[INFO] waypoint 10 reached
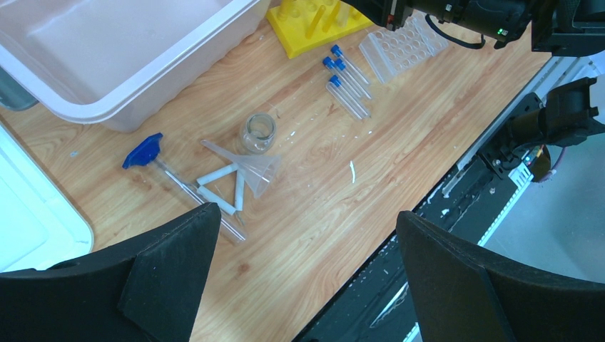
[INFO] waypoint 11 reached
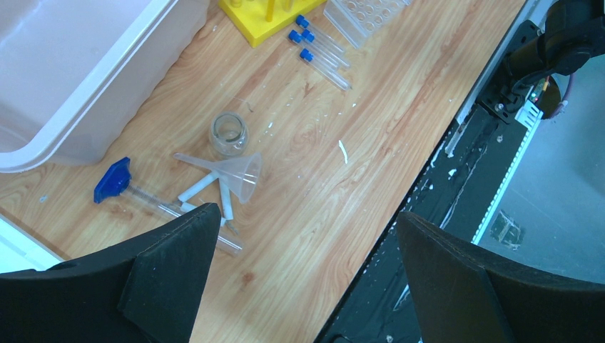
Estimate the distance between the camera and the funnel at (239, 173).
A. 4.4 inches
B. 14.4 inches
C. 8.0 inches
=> B.
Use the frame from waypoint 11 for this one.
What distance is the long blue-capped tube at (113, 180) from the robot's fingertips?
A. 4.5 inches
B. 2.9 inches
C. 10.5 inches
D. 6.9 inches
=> C.
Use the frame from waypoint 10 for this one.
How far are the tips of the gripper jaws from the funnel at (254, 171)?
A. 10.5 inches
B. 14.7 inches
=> A.
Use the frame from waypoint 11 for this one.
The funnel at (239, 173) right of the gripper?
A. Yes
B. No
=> B.
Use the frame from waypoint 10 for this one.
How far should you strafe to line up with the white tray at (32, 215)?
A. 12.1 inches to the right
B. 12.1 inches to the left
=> B.
